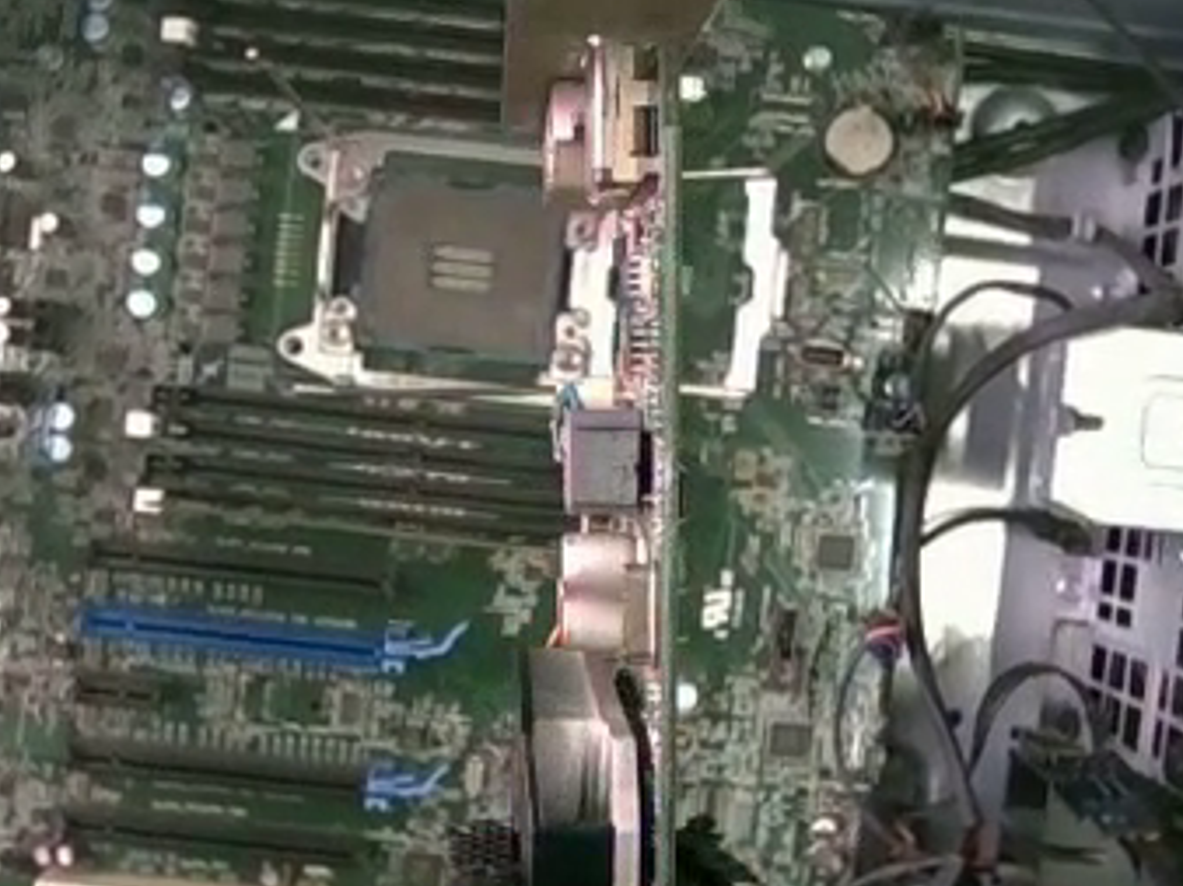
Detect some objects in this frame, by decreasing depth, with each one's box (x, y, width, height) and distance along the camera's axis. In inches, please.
- black cable: [948, 193, 235, 98]; 16.8 in
- black cable: [920, 504, 179, 53]; 16.8 in
- black cable: [948, 91, 224, 91]; 16.7 in
- black cable: [962, 32, 179, 66]; 16.6 in

